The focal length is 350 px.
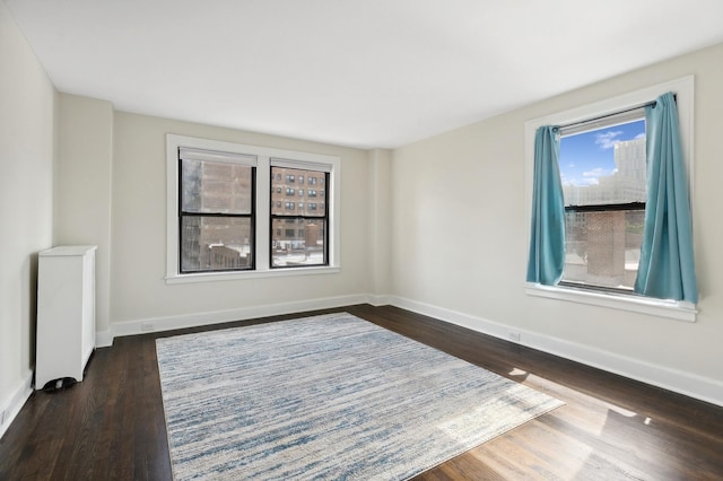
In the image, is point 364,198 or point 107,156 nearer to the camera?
point 107,156

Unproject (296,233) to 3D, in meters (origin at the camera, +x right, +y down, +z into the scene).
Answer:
(-0.99, -0.11, 5.37)

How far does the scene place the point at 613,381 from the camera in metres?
2.91

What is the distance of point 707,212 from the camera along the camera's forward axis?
2.60 metres

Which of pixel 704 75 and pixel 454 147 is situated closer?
pixel 704 75

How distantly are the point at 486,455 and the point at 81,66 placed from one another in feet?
13.5

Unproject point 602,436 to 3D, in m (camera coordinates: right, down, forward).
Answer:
(1.45, 1.18, 2.12)

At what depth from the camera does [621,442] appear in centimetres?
207

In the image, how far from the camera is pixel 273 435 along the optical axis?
2127 mm

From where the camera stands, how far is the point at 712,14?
218 cm

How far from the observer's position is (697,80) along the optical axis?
8.68 feet

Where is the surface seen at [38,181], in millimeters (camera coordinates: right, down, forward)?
(-2636, -485, 2893)

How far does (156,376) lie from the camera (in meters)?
2.99

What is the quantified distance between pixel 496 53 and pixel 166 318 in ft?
14.6

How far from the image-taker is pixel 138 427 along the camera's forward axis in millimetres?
2225

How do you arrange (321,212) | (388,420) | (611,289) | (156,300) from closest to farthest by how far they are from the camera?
1. (388,420)
2. (611,289)
3. (156,300)
4. (321,212)

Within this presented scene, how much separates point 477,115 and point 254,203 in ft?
10.1

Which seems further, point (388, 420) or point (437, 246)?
point (437, 246)

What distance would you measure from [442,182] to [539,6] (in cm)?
284

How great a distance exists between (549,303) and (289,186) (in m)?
3.70

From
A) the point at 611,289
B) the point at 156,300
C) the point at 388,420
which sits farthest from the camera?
the point at 156,300

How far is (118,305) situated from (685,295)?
540 centimetres

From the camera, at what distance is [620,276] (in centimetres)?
316
